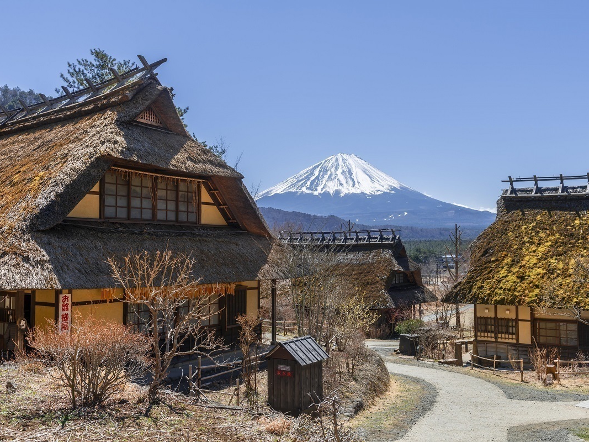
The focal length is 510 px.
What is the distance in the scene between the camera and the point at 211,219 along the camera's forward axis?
16.8 metres

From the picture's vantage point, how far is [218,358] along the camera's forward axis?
593 inches

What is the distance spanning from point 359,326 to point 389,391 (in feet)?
8.27

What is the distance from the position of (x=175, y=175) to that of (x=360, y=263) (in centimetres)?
2104

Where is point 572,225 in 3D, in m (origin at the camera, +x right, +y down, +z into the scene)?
(11.17, 0.17, 20.43)

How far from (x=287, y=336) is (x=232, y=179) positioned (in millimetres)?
9252

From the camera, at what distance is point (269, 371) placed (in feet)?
35.2

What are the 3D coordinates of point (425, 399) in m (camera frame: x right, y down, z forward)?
(3.68, 5.03, 14.26)

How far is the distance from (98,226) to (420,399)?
10.0 metres

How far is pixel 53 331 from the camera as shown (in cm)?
983

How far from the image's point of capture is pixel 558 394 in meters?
14.4

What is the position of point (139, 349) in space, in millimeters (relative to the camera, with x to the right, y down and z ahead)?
(-2578, 2133, 8366)

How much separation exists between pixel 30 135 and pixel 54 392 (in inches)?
415

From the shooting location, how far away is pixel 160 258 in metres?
12.9

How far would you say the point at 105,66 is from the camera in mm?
28386

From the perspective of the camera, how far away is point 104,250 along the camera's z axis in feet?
39.5

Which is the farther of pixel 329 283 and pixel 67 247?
pixel 329 283

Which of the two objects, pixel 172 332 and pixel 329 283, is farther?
pixel 329 283

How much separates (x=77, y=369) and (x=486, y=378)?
578 inches

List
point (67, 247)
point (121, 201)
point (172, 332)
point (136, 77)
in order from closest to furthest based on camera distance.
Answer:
point (172, 332), point (67, 247), point (121, 201), point (136, 77)

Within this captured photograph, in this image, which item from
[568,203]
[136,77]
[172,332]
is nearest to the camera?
[172,332]

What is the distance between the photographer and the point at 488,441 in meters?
10.0
